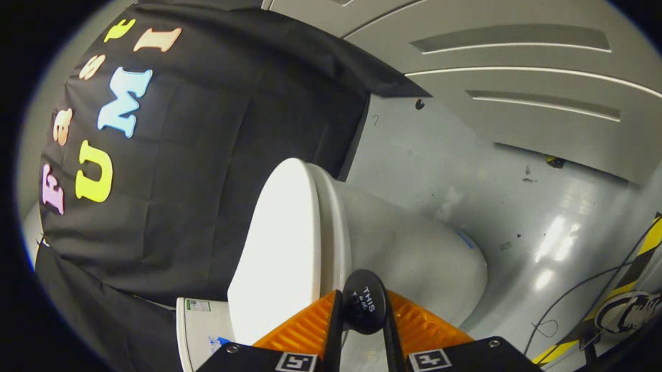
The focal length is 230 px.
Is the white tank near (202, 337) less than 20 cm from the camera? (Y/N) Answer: N
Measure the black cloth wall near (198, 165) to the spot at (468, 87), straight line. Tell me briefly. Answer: It comes to 106.1 cm.
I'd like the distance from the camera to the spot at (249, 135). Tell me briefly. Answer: The depth is 101.6 cm.
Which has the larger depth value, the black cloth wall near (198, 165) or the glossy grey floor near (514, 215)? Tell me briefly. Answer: The black cloth wall is the farther one.
